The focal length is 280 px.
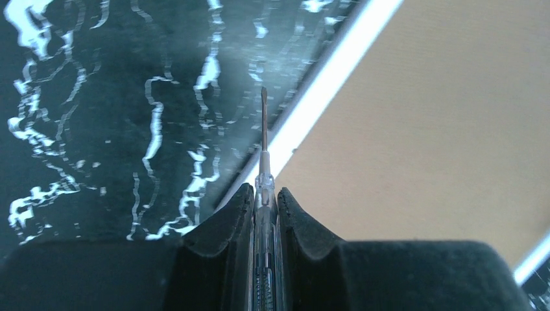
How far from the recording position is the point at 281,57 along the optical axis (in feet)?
0.747

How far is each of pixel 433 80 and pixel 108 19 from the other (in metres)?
0.259

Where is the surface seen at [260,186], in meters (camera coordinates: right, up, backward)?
(-0.005, -0.014, -0.134)

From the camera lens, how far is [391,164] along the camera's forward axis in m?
0.252

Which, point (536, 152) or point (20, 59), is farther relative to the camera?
point (536, 152)

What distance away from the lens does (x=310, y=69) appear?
0.769 ft

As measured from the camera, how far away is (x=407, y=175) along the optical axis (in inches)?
10.19

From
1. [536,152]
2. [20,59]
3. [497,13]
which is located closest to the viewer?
[20,59]

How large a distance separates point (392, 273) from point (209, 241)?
0.182 ft

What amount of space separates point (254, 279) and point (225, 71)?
0.544 feet

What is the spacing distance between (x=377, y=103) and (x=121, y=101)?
20.6 centimetres

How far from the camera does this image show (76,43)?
0.660 ft

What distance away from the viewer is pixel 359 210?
0.261m

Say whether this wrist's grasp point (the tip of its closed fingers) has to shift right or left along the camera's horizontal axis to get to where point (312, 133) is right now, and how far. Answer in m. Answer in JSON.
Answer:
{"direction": "right", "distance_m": 0.038}

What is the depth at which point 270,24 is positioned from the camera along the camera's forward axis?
0.719 feet

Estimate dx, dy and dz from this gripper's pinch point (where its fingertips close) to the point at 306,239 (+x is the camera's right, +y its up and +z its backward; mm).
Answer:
(13, -5, 71)

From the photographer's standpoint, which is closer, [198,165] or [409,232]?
[198,165]

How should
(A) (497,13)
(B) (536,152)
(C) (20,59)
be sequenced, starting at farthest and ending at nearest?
(B) (536,152)
(A) (497,13)
(C) (20,59)

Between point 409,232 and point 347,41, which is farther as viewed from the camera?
point 409,232

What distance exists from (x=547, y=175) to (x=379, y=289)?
378 mm

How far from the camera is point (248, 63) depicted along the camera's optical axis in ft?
0.738

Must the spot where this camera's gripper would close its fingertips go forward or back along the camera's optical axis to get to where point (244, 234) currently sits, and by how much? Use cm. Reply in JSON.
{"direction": "back", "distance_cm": 6.0}

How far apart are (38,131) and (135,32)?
10.8cm

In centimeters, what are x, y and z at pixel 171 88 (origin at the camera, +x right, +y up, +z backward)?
(-7.8, 5.5, -22.1)

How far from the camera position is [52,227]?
0.238 metres

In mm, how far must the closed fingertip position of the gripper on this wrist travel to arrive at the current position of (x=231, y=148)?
102

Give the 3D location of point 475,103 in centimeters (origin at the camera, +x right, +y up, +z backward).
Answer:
(18.4, 4.9, -24.8)
